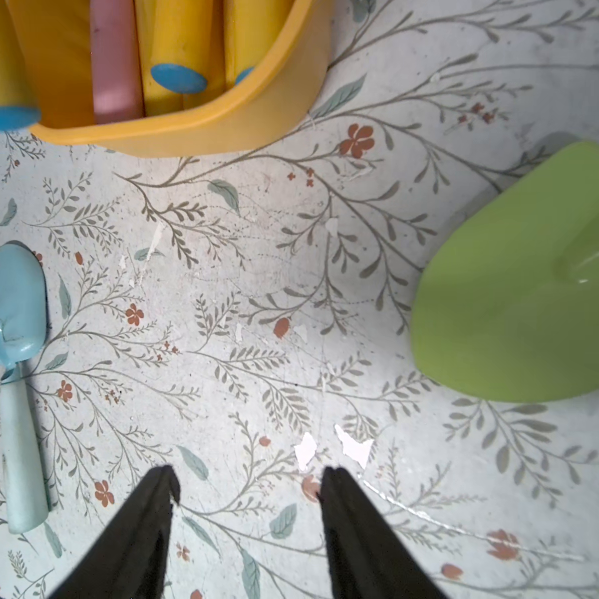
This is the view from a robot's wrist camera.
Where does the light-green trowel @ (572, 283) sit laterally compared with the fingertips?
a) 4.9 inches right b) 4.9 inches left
a) 4.9 inches right
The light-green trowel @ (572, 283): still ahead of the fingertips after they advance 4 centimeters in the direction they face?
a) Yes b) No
a) Yes
